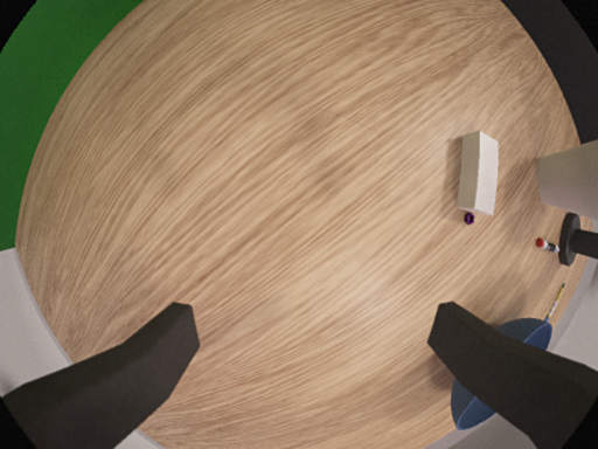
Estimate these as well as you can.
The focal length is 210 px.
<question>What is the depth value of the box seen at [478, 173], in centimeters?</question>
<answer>12.2 cm</answer>
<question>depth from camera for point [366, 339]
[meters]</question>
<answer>0.165 m</answer>
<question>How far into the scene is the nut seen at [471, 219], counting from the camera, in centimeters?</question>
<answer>14.8 cm</answer>
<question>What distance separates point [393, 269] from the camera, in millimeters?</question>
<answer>156 mm</answer>
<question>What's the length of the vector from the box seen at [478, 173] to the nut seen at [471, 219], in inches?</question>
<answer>1.8 in</answer>
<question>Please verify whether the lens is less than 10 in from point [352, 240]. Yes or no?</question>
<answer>yes</answer>
